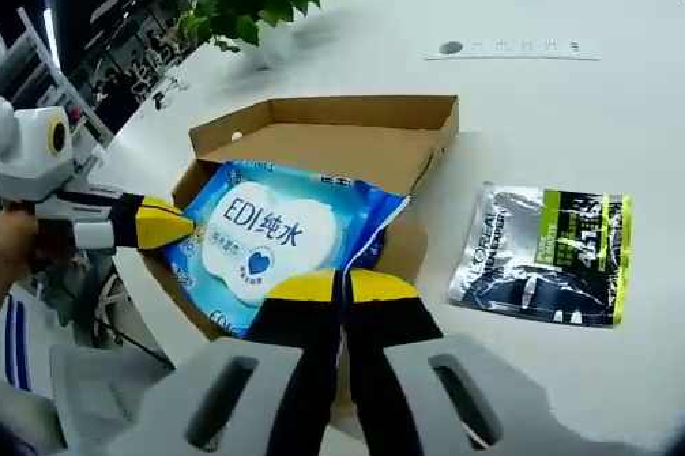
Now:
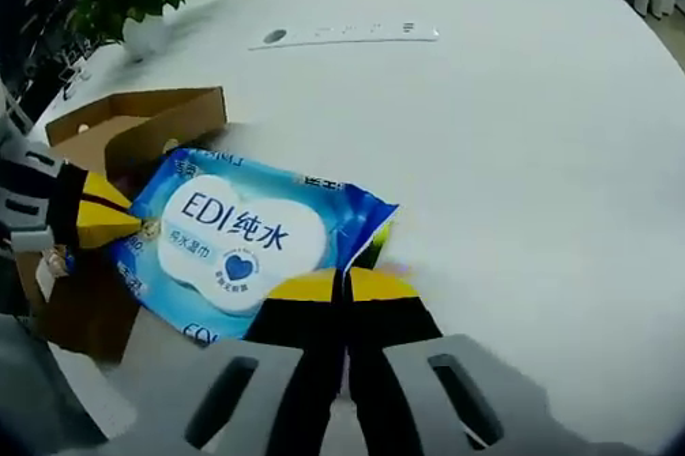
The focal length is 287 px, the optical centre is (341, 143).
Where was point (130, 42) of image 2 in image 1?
[260, 48]
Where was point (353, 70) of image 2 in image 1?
[551, 84]
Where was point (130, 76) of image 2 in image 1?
[258, 84]
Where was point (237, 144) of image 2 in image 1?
[476, 152]
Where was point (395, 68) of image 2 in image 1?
[583, 85]
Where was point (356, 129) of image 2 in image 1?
[580, 137]
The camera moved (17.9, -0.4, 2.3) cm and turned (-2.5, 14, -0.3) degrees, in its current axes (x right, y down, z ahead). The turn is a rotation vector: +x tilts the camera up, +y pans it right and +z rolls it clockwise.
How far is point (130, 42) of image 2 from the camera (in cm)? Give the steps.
Same point in image 1: (260, 48)
Lens distortion: too large to triangulate
Depth: about 56.2 cm
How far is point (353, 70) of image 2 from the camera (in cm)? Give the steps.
Same point in image 1: (551, 84)
Lens distortion: too large to triangulate
Depth: about 32.0 cm
